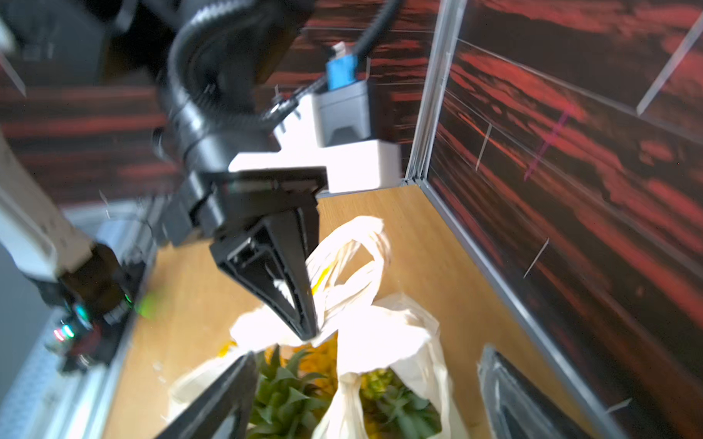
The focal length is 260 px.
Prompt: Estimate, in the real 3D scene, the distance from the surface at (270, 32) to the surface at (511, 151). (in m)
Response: approx. 0.523 meters

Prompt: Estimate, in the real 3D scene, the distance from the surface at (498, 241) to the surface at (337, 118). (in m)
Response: approx. 0.589 meters

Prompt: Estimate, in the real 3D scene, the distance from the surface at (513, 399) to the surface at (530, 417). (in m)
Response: approx. 0.008 meters

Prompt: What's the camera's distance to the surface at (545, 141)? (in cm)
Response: approx. 43.8 centimeters

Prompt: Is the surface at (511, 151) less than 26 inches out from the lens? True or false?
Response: true

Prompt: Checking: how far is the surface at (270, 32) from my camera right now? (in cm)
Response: approx. 14.9 centimeters

